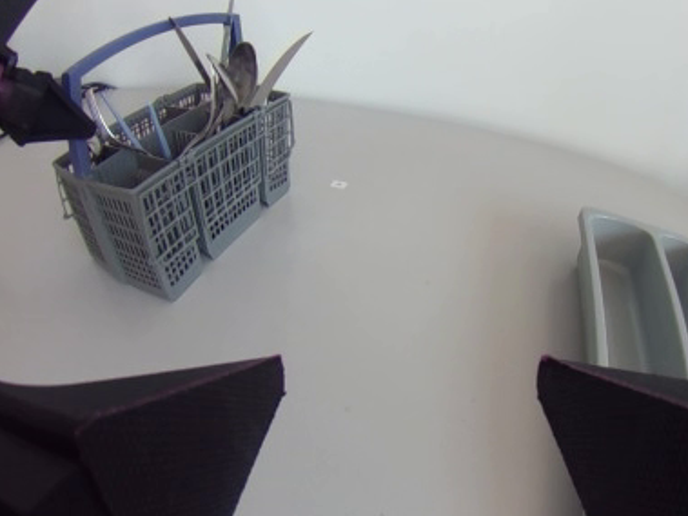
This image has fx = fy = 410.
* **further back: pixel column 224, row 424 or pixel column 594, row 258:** pixel column 594, row 258
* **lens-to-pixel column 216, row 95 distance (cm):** 33.3
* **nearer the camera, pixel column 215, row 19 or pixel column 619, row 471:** pixel column 619, row 471
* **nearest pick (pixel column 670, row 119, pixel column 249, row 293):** pixel column 249, row 293
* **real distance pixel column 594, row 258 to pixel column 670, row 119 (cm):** 44.6
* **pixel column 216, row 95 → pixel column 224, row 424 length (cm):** 32.4
